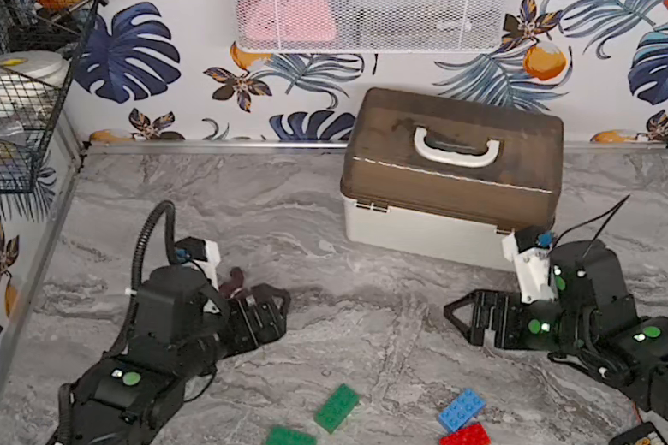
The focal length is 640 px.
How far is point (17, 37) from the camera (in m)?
0.966
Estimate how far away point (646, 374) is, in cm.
57.4
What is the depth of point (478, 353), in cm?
96.8
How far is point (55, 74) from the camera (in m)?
0.849
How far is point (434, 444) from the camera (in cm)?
88.0
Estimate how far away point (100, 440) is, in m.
0.528
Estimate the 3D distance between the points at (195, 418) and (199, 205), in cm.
39.7
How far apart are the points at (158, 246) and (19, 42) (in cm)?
38.1
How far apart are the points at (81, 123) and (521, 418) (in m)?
0.955
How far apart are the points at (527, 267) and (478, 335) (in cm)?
10.4
